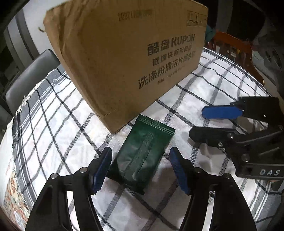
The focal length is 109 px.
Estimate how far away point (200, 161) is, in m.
0.12
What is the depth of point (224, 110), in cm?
11.0
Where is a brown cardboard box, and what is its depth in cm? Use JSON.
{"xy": [128, 60], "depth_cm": 8.0}
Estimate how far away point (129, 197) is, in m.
0.10
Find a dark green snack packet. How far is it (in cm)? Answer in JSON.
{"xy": [142, 154], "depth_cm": 11.9}
